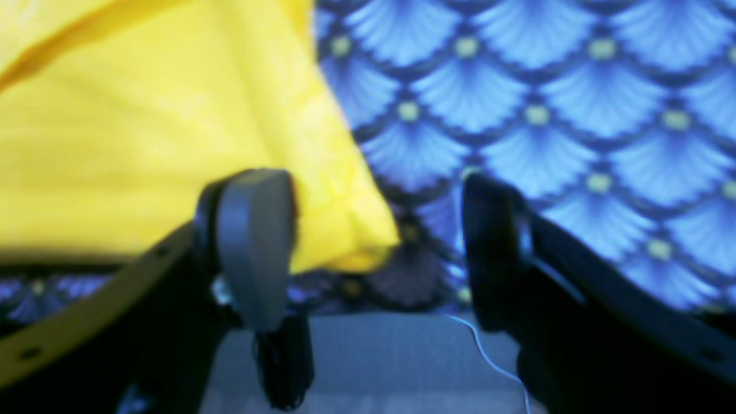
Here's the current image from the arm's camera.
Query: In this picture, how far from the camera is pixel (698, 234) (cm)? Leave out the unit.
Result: 11.7
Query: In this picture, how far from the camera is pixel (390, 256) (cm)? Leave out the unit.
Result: 12.9
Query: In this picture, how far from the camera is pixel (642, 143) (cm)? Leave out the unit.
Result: 11.6
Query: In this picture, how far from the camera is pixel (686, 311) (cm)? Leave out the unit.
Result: 12.0
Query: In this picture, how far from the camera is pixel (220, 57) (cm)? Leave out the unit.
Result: 13.0
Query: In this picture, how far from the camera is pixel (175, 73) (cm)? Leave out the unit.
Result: 13.2
